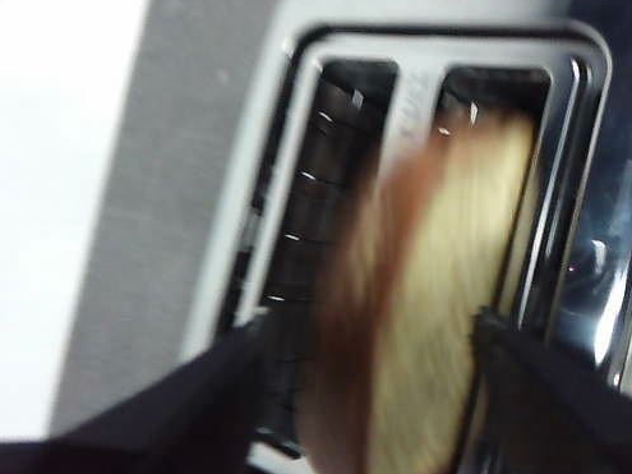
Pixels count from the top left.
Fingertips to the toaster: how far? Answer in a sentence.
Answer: I estimate 4.9 inches.
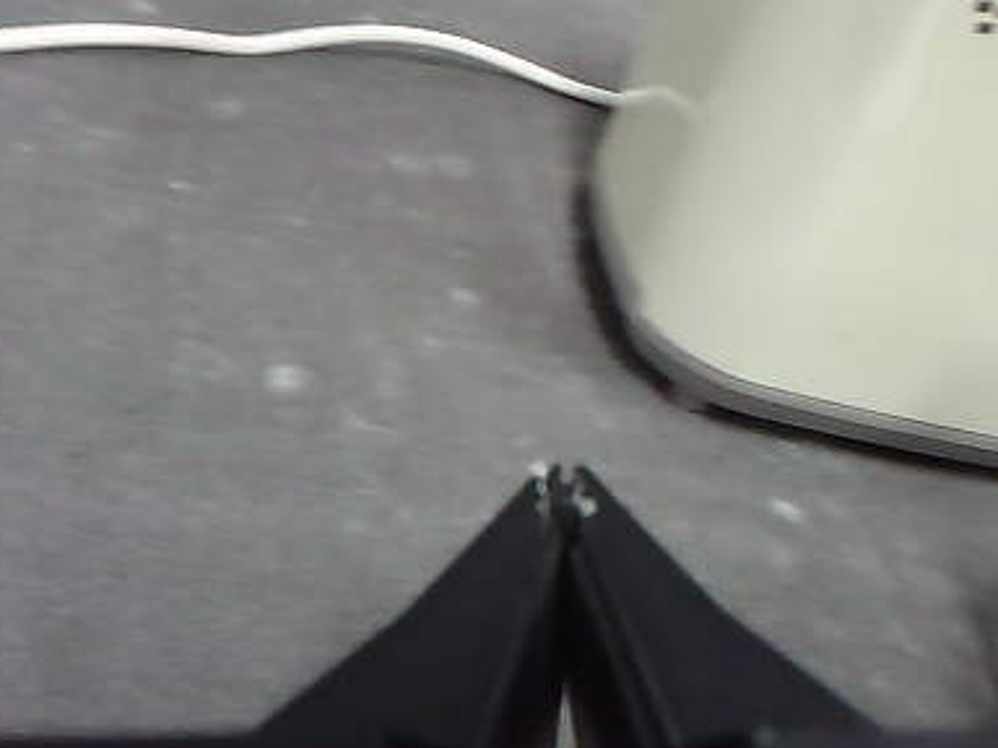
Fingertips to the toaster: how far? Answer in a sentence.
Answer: I estimate 8.3 inches.
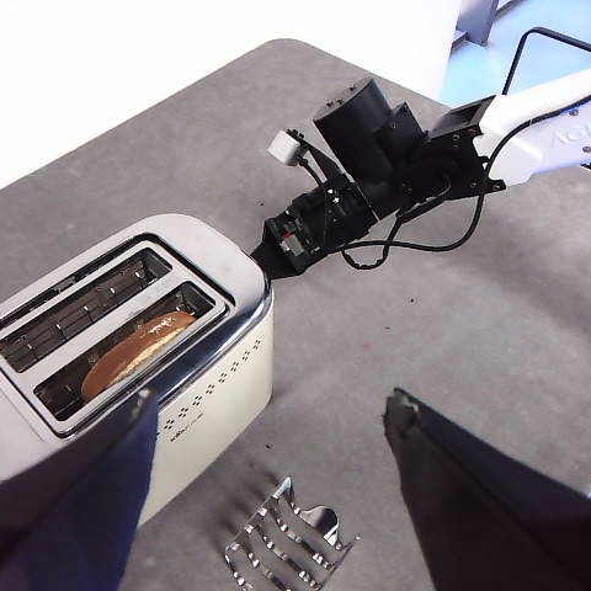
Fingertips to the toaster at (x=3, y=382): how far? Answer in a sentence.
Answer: I estimate 12.7 inches.
